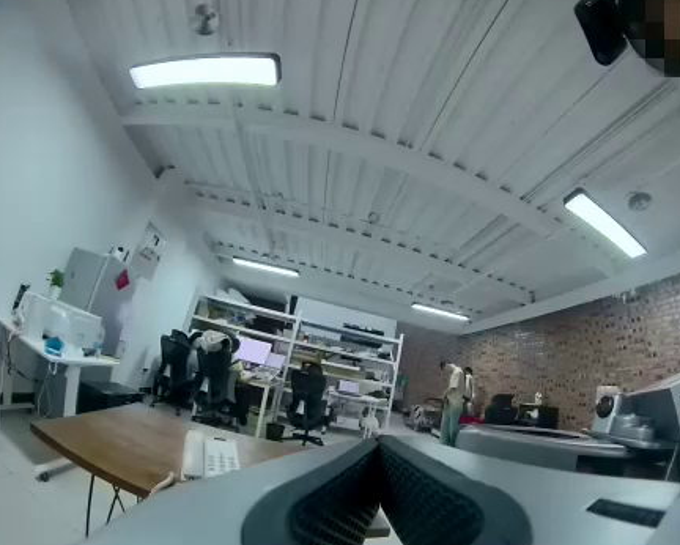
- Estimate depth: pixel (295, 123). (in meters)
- The depth is 1.858 meters.
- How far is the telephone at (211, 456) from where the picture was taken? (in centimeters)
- That's 51.5 centimeters.
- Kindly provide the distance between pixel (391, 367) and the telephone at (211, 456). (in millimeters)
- Somewhere around 4226 millimeters.
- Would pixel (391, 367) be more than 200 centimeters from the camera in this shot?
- yep
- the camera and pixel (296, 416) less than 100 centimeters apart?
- nope
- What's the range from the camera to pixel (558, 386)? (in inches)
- Estimated at 82.6 inches.
